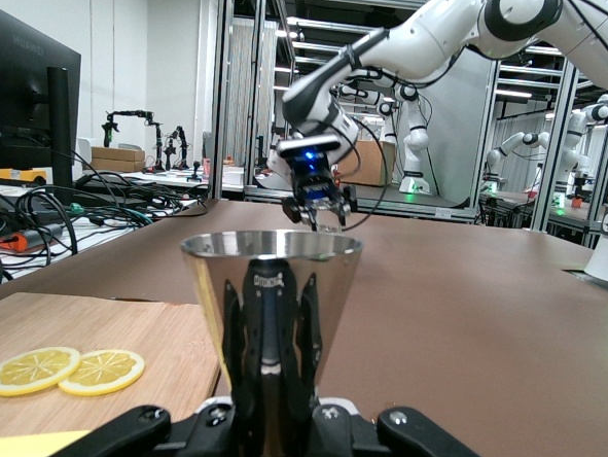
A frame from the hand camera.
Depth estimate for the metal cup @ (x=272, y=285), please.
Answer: 97 mm
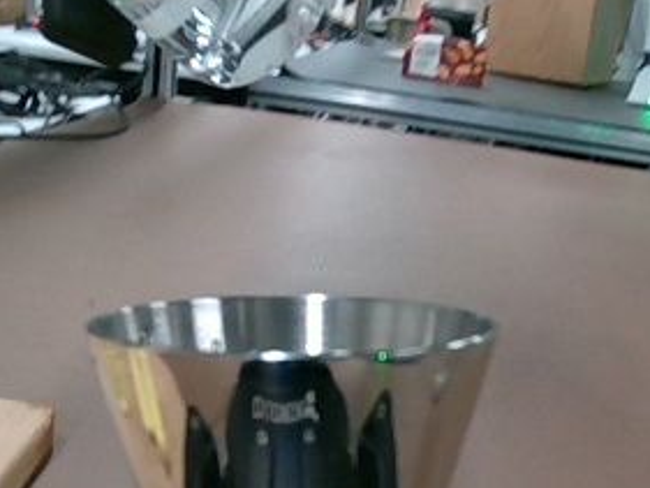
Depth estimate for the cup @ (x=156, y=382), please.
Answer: 100 mm
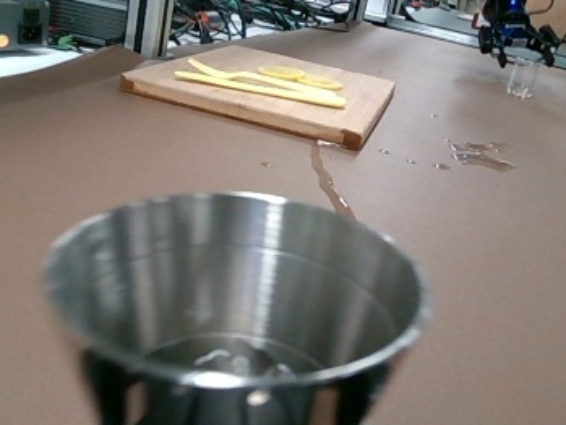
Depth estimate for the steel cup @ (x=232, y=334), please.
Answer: 124 mm
